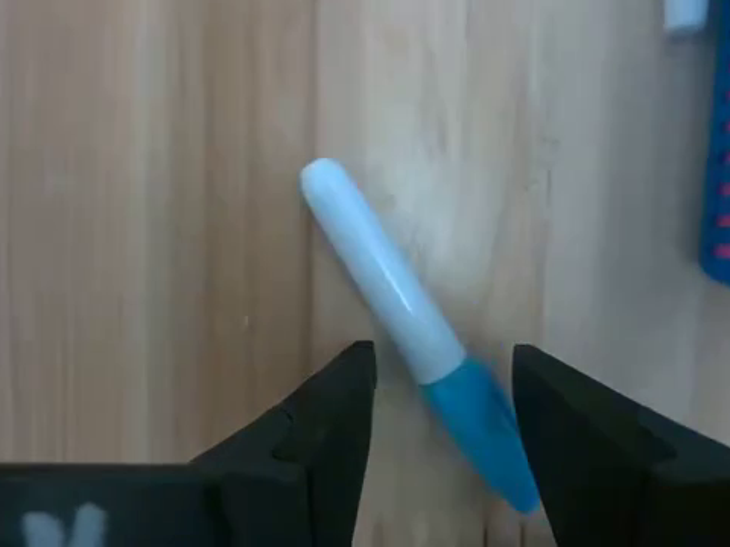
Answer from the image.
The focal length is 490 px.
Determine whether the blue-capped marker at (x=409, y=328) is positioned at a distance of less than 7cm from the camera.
no
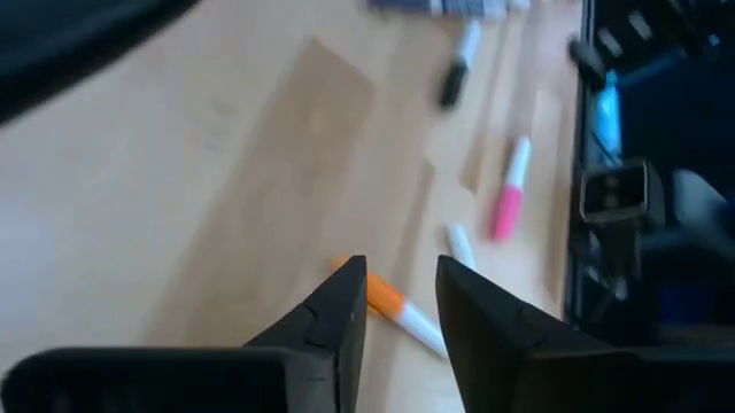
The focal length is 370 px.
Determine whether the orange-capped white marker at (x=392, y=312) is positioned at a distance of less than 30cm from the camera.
yes
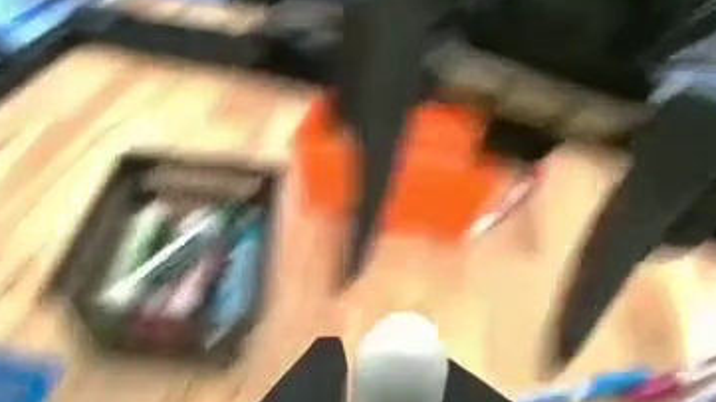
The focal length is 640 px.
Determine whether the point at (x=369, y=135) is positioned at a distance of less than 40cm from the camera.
yes
